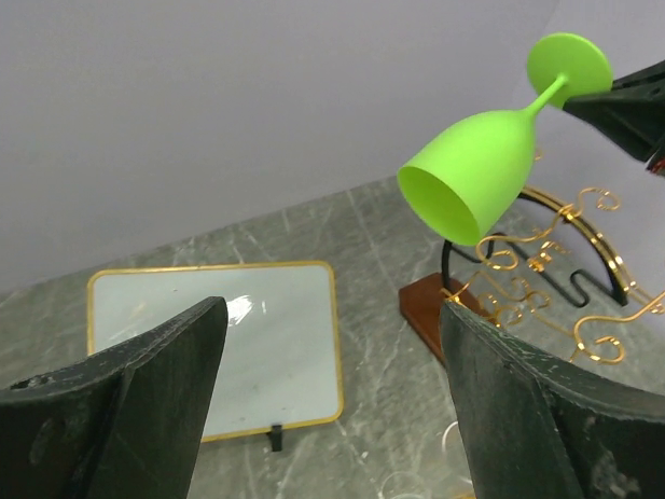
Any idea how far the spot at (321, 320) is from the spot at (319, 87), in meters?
0.360m

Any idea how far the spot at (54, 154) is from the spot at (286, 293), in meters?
0.332m

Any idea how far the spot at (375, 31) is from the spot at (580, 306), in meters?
0.572m

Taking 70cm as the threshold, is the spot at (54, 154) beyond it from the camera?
no

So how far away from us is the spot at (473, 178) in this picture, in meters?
0.293m

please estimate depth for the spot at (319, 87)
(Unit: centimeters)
66.0cm

